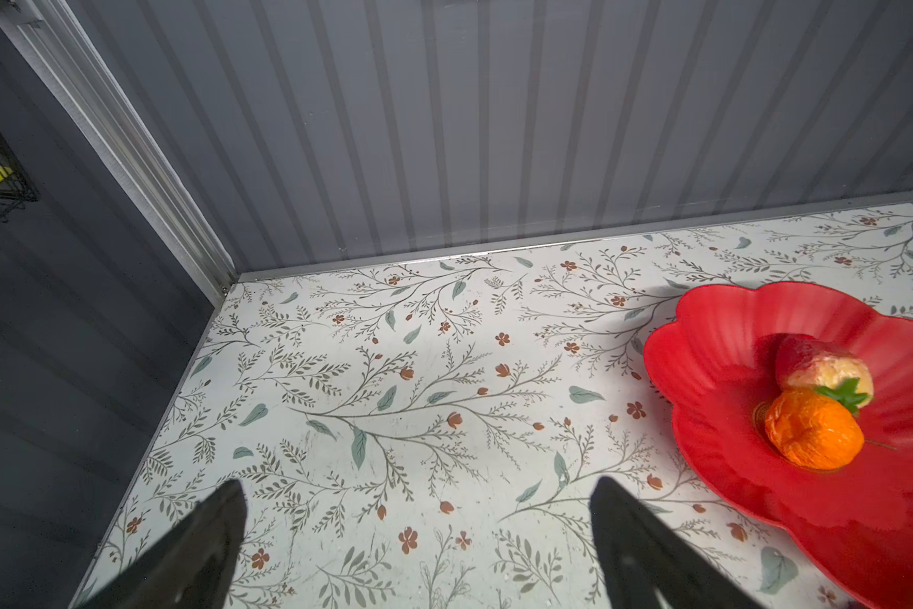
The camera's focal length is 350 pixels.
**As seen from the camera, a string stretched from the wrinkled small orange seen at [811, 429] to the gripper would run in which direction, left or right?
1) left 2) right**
1

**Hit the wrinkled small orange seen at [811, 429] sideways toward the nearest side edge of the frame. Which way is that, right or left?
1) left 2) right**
2

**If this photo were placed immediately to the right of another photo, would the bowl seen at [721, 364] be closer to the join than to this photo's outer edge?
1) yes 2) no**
2

